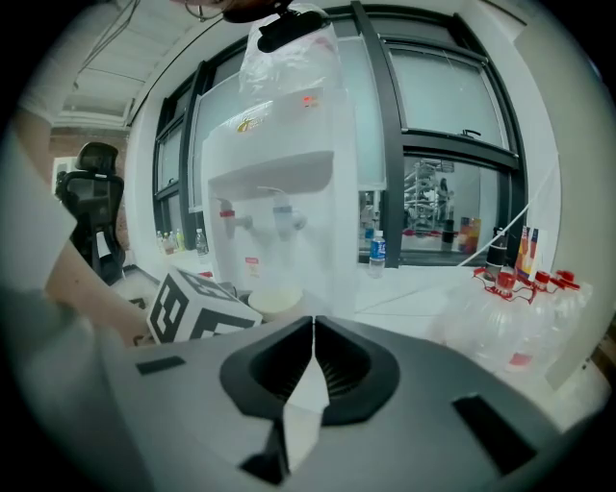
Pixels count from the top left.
Prompt: Point to a small bottle. Answer in JSON.
Response: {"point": [378, 253]}

Prompt: Can you tell how far the dispenser is from the camera, in millimetres? Answer in JSON.
Response: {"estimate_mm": 172}

